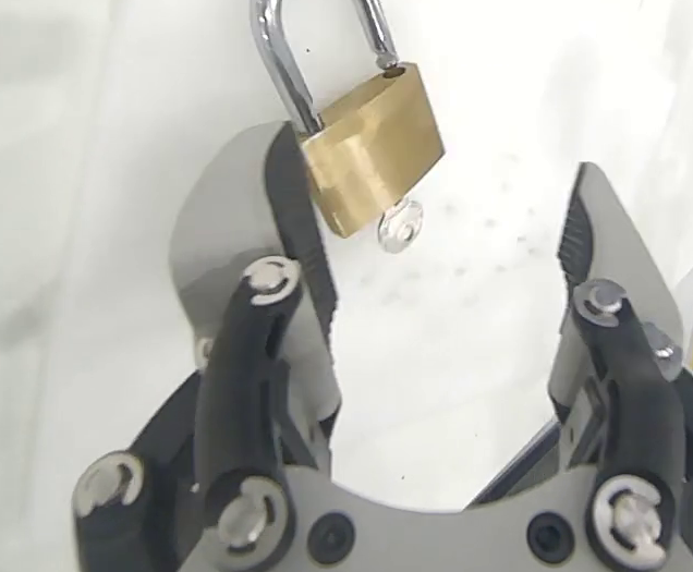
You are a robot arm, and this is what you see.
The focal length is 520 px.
Along the viewing direction, how far away is pixel column 19, row 560? Measure in centimeters. 16.6
the camera and pixel column 145, row 61 more than 17 cm apart? No
How far is pixel column 39, row 365 from me, looking through this camera? Measure in centimeters. 14.1
pixel column 22, row 318 further from lens than pixel column 668, row 408 Yes
Calculate the distance from pixel column 39, row 365 to pixel column 668, row 408. Measure in centimeters. 13.6
what depth is pixel column 250, row 21 at
Measure in centimeters. 12.3
Where along the depth axis is pixel column 277, row 65, counting from the camera? Measure in centimeters. 12.6
